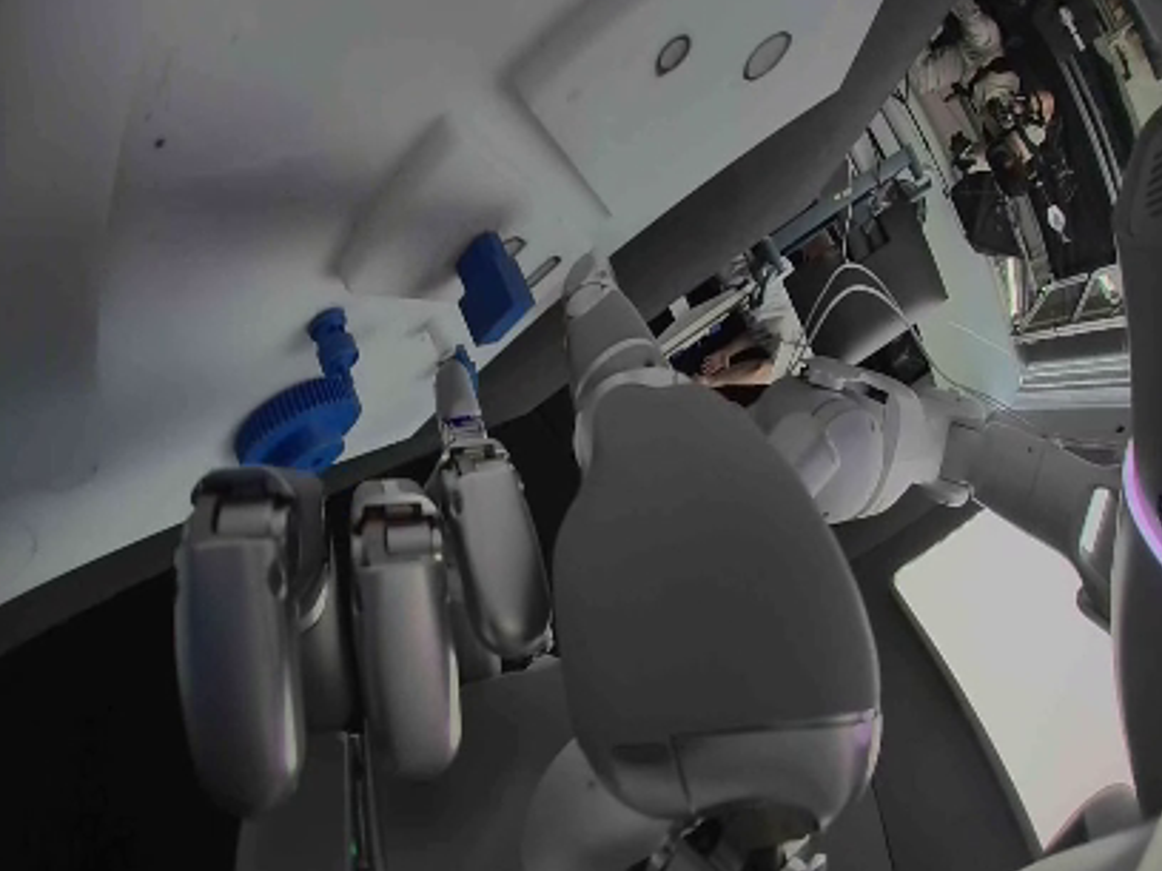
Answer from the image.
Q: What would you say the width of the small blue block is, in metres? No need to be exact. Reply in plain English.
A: Close to 0.02 m.
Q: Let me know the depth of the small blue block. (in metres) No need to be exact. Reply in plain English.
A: 0.12 m.
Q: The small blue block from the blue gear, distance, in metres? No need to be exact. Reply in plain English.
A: Roughly 0.09 m.
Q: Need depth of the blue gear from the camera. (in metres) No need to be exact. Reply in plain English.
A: About 0.13 m from the camera.
